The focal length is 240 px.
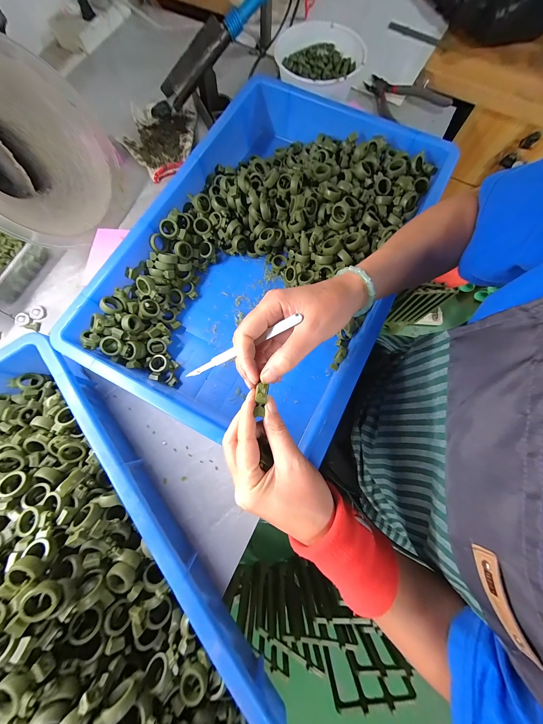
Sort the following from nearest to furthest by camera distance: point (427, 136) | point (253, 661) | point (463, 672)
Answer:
point (463, 672)
point (253, 661)
point (427, 136)

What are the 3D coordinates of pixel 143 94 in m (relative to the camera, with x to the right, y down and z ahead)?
(-0.387, -0.811, 0.721)

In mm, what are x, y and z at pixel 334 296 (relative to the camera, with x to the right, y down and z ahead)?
(57, -59, 214)

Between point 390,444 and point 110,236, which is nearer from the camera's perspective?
point 390,444

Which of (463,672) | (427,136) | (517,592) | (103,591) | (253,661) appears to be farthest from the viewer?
(427,136)

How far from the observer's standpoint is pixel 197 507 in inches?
12.98

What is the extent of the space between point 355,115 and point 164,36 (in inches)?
24.34

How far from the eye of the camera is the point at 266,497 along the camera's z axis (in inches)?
7.72

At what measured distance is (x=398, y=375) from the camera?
32.6 centimetres

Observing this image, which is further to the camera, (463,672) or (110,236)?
(110,236)

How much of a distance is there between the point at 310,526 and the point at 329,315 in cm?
17.8

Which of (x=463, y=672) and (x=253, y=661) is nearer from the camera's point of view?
(x=463, y=672)

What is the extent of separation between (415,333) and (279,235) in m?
1.051

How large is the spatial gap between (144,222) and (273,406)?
337mm

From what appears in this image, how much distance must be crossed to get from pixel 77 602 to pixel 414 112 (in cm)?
95.6

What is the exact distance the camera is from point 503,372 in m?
0.178

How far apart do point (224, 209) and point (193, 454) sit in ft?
1.232

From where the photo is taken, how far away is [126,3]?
1.876 feet

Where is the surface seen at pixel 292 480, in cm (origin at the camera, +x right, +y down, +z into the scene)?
(1.7, 9.8, 19.8)

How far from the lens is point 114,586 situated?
247 mm

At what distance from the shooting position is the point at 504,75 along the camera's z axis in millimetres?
518

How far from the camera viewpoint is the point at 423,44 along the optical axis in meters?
0.548

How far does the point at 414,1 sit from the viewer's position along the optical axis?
0.605 m
